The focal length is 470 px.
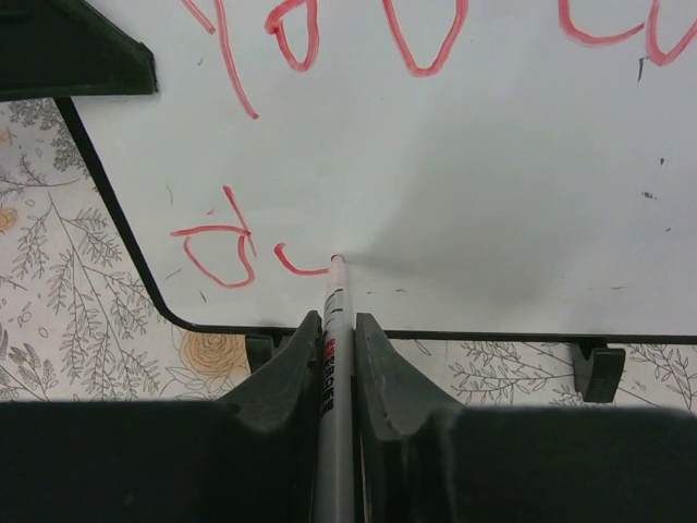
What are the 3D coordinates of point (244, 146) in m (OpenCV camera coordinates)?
(-0.038, -0.042, 0.173)

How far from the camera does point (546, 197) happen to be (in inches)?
6.94

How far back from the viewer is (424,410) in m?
0.076

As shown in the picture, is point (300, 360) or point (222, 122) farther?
point (222, 122)

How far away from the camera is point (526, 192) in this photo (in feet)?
0.576

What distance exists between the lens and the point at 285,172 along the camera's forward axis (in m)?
0.179

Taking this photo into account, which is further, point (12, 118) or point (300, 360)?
point (12, 118)

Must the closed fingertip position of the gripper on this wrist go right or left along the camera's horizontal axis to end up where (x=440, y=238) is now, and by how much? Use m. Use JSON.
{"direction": "right", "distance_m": 0.040}

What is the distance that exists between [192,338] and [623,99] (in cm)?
22.9

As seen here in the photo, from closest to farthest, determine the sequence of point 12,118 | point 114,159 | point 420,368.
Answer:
point 114,159 < point 420,368 < point 12,118

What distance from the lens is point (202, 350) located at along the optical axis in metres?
0.259

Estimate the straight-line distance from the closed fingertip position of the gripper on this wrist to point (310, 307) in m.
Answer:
0.079

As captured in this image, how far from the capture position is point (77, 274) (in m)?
0.283

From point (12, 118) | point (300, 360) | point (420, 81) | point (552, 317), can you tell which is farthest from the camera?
point (12, 118)

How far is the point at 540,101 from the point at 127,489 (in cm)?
16.0

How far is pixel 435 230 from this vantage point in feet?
0.626

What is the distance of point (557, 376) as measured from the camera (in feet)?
0.774

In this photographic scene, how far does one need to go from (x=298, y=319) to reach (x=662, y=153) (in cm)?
16.5

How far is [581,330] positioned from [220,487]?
0.215m

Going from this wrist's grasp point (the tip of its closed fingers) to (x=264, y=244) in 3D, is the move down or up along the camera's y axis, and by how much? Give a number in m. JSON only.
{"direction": "up", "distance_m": 0.027}

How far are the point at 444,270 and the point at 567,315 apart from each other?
6.2 cm

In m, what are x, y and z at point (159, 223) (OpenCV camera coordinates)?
(-0.081, -0.016, 0.201)

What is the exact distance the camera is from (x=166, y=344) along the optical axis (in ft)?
0.861

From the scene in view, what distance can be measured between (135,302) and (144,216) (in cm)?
9.5

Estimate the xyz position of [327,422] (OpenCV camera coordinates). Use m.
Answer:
(-0.005, 0.035, 0.103)

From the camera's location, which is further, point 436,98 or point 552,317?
point 552,317

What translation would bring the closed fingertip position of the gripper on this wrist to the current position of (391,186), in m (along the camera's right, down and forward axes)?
(0.018, -0.048, 0.030)
